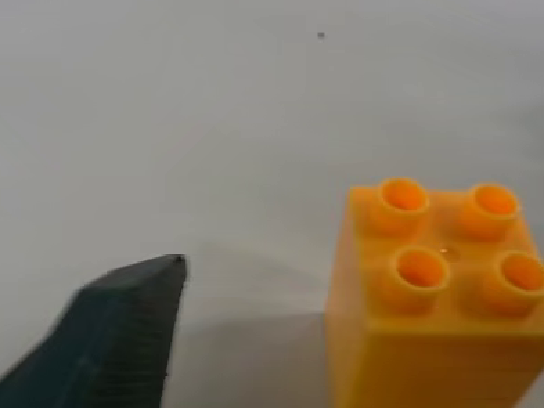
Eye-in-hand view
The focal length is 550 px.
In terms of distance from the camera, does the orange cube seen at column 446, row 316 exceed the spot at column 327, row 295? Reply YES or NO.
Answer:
NO
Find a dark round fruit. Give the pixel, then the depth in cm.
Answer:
No dark round fruit in view
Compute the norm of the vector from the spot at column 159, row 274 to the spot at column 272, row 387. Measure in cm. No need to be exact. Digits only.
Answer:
3
